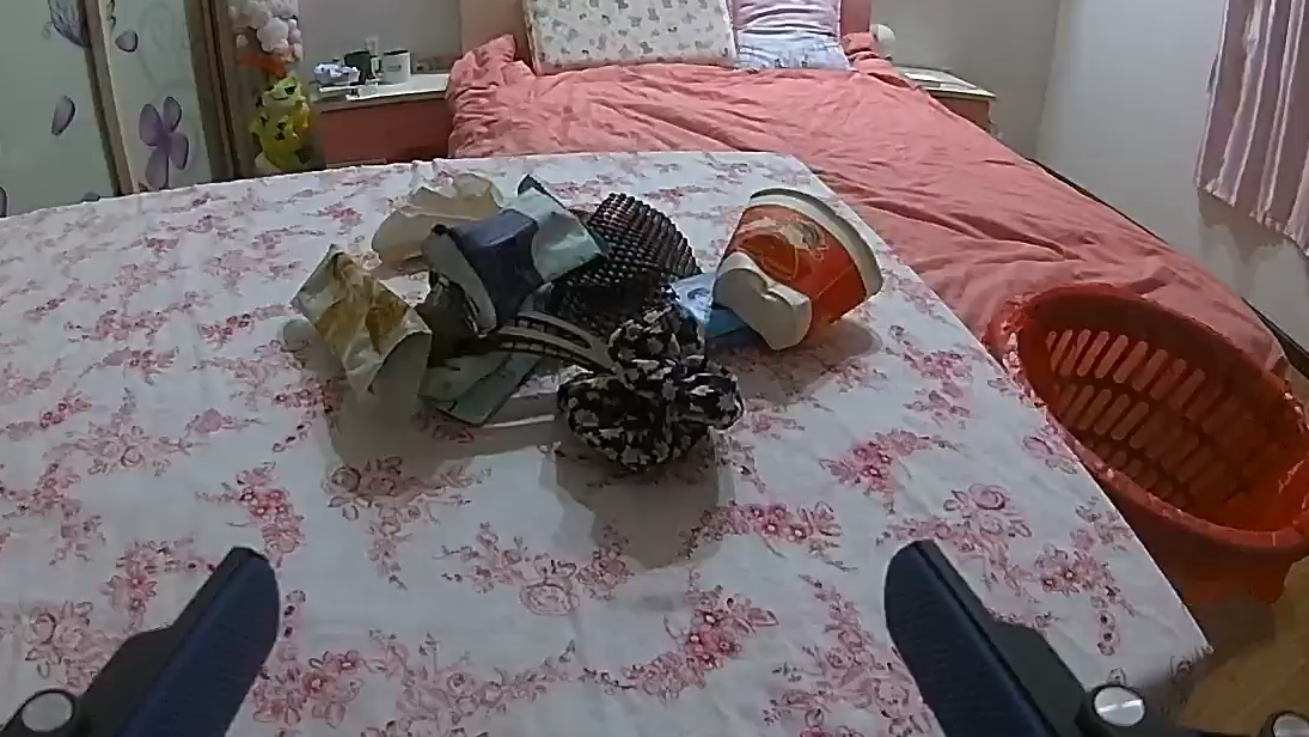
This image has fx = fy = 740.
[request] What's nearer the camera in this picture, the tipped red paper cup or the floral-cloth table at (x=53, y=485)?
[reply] In this photo, of the tipped red paper cup and the floral-cloth table, the one closer to the camera is the floral-cloth table.
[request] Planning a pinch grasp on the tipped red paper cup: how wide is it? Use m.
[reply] The real width of the tipped red paper cup is roughly 0.076m.
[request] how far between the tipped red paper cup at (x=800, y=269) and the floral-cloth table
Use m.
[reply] The actual distance between the tipped red paper cup and the floral-cloth table is close to 0.385m.
